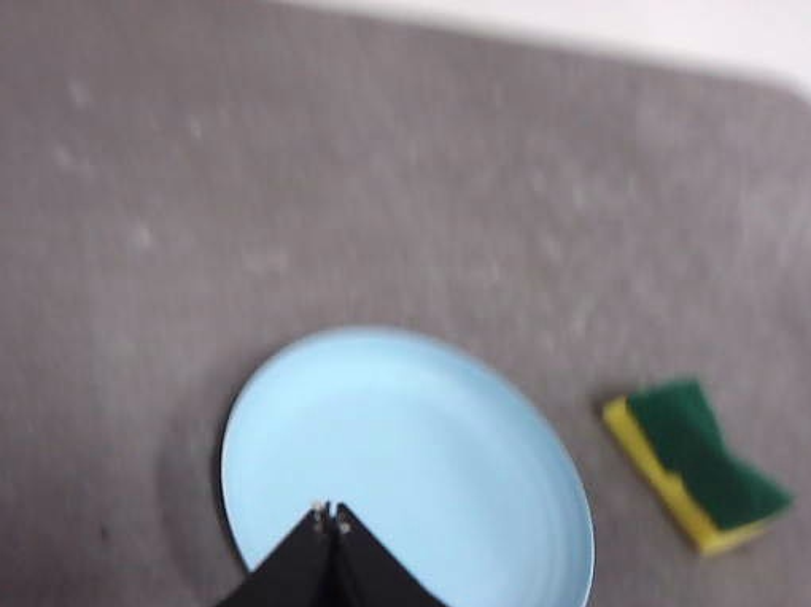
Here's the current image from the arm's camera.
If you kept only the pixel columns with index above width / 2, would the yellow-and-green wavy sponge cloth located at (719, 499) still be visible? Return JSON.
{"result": "yes"}
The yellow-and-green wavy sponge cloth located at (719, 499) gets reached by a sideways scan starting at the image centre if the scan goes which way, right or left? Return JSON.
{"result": "right"}
